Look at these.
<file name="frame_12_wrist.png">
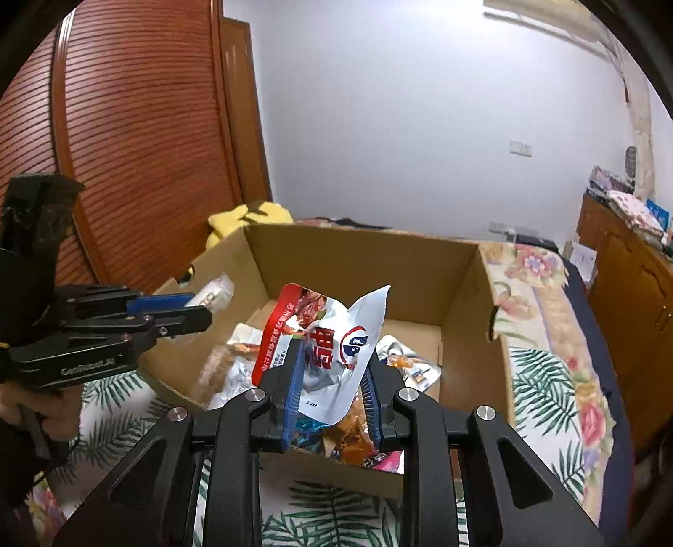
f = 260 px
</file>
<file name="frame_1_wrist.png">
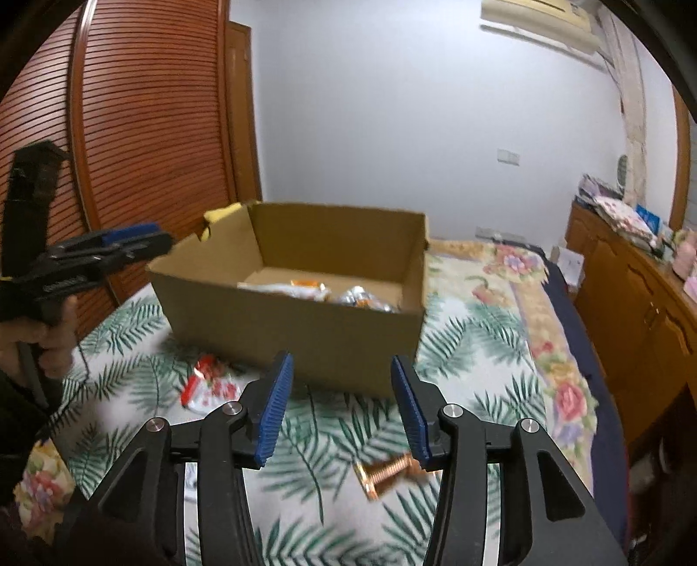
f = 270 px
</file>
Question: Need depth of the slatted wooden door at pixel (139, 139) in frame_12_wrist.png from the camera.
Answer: 572 mm

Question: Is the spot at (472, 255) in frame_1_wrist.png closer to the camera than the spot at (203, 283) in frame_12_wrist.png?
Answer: nope

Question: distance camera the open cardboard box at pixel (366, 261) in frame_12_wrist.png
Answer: 306 mm

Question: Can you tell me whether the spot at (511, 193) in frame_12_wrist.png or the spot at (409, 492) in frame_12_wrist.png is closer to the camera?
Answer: the spot at (409, 492) in frame_12_wrist.png

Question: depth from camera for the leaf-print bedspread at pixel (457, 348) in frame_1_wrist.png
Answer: 309 mm

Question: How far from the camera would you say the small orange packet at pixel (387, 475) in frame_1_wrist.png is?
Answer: 178 mm

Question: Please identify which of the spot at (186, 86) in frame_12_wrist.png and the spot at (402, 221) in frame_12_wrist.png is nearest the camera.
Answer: the spot at (186, 86) in frame_12_wrist.png

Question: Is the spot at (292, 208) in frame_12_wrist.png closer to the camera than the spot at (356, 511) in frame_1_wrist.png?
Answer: nope

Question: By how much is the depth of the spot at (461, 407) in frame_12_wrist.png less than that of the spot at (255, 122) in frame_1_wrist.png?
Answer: 1688 mm

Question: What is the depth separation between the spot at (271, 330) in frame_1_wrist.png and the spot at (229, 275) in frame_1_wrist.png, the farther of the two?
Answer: 170 mm

